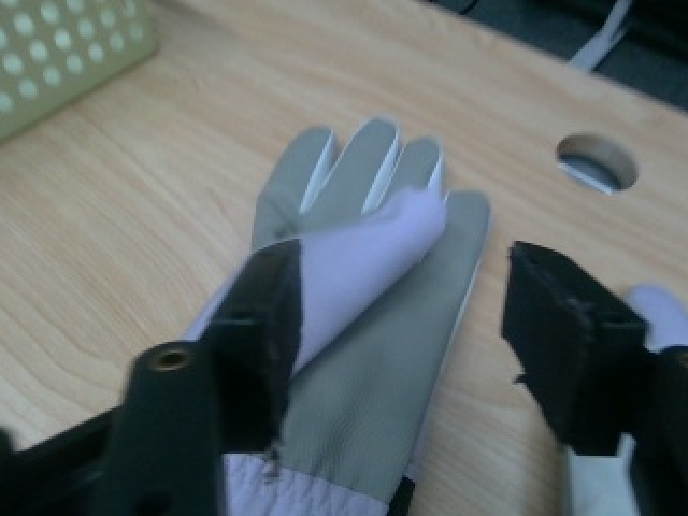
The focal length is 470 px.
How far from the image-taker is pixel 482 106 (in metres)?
0.306

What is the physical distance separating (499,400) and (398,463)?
0.061m

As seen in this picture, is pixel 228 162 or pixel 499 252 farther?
pixel 228 162

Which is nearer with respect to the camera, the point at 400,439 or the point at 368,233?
the point at 400,439

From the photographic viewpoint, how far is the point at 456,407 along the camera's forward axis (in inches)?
7.73

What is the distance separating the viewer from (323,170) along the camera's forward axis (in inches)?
9.42

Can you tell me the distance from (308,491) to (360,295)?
0.070 meters

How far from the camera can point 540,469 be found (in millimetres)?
184

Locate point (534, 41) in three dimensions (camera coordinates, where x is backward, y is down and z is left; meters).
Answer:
(-1.398, -0.658, -0.581)

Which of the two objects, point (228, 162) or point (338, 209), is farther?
point (228, 162)

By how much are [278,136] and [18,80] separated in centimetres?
14.1

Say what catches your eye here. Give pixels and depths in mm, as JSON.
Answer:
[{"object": "glove", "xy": [366, 323], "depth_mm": 190}]

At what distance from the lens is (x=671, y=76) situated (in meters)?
1.327

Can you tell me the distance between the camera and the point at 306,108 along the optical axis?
11.62 inches

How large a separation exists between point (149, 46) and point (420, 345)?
26.7 cm

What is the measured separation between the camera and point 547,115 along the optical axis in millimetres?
304

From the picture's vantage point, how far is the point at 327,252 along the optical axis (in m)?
0.184

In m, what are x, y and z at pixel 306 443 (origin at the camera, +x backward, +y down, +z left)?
(-0.159, 0.063, 0.013)
